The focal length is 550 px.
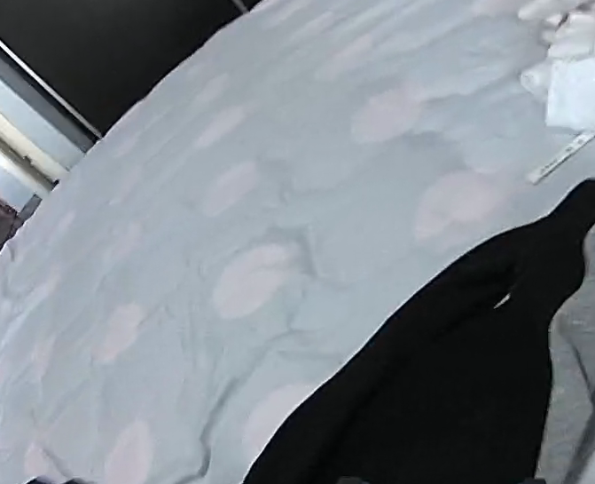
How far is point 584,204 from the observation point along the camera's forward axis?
244 millimetres

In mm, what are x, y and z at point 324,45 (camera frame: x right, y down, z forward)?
(21, -234, 625)

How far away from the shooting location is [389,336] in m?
0.301

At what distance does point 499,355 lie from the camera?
252 millimetres

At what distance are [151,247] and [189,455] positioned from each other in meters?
0.276

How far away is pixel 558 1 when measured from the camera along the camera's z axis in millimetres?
356

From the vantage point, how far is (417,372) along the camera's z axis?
0.913ft

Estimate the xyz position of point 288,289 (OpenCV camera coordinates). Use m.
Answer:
(-0.006, 0.034, 0.396)

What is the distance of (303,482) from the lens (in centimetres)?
27.5

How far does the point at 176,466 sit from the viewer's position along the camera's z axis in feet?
1.184

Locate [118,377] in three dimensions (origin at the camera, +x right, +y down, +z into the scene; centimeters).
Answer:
(-17.2, 11.6, 48.2)

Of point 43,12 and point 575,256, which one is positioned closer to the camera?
point 575,256

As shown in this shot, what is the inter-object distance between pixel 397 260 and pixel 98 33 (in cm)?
180.2

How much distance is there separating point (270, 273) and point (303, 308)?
57mm

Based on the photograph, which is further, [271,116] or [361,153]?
[271,116]

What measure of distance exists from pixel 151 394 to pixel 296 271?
6.39 inches

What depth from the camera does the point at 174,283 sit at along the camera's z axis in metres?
0.506

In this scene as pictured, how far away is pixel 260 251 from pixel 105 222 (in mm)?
365

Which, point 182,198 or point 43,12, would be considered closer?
point 182,198

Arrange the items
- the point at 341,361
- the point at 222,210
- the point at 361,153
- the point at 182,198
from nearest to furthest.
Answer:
the point at 341,361 < the point at 361,153 < the point at 222,210 < the point at 182,198

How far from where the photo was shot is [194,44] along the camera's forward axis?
1857 millimetres

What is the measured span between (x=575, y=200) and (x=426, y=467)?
6.12 inches

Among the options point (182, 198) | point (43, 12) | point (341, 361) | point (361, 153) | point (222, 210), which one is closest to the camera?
point (341, 361)
